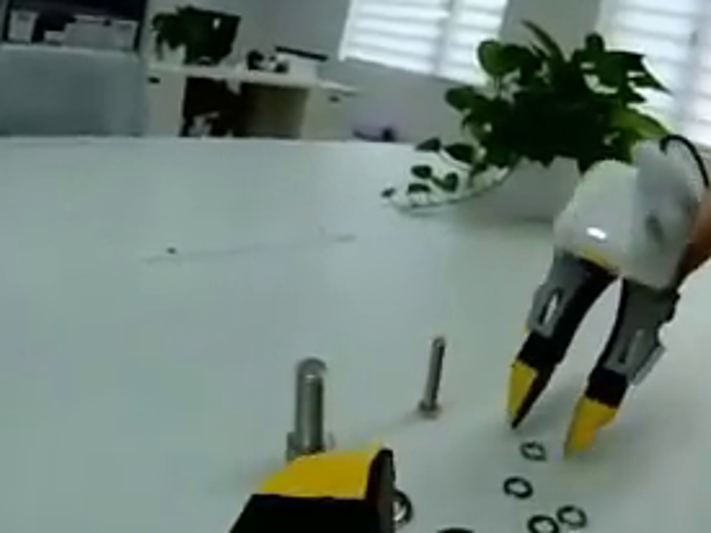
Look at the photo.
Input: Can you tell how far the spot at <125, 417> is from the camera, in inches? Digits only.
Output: 13.1
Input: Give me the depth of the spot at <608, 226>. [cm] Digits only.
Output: 26.6
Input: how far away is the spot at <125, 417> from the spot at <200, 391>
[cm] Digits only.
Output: 6.3
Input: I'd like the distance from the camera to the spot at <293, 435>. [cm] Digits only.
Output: 31.5
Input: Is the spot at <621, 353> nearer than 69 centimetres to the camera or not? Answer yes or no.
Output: Yes
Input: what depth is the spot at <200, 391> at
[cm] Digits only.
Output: 37.6
